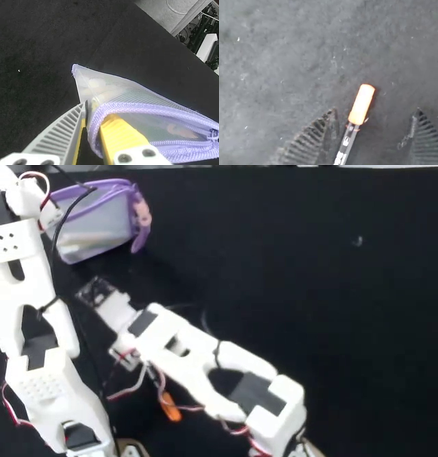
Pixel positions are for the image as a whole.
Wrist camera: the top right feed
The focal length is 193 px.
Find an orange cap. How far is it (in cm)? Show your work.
Location: (362, 103)
Edges: (354, 123), (369, 84)
Apparent size = √((369 − 354)² + (123 − 84)²) = 42 px
Physical size ≈ 2.9 cm
Depth = focal length × physical size / apparent size = 193 × 2.9 / 42 = 13.3 cm
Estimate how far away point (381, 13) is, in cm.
12.8
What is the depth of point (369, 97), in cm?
13.4
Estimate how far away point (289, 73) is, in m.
0.14
